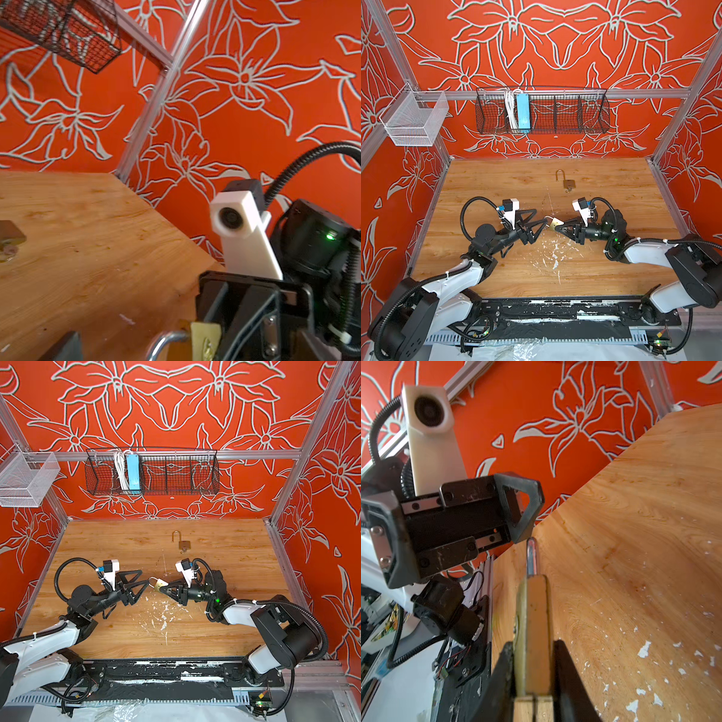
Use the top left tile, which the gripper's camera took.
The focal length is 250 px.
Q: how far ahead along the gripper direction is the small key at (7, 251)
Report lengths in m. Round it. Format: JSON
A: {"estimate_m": 0.24}
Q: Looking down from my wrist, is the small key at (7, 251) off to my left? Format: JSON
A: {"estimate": true}
